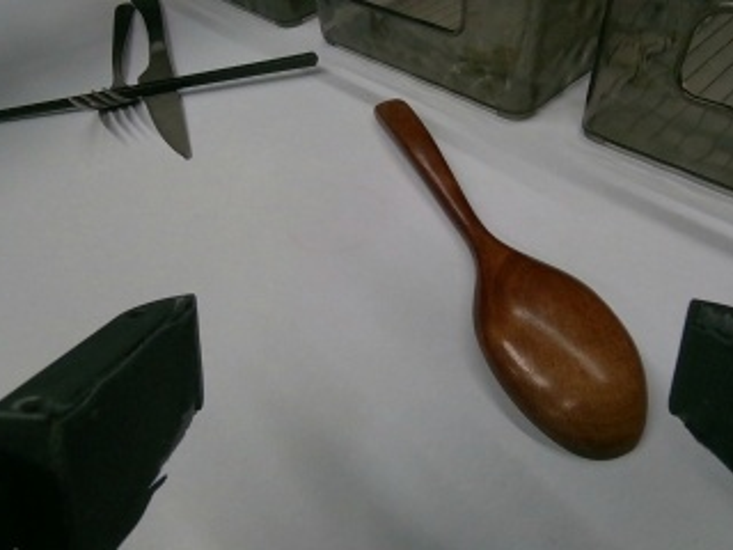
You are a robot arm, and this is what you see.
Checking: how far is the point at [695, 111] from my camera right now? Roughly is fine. 17 cm from the camera.
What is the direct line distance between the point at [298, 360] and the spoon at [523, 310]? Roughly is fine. It comes to 7 cm.
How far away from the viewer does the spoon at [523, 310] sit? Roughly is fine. I'd estimate 14 cm.
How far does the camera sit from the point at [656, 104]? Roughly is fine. Depth: 18 cm.
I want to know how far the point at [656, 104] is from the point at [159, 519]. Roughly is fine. Somewhere around 21 cm.
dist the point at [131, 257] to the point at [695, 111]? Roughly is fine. Around 22 cm, point to point.
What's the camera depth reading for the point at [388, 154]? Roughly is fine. Approximately 22 cm.
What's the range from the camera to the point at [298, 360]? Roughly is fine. 16 cm from the camera.
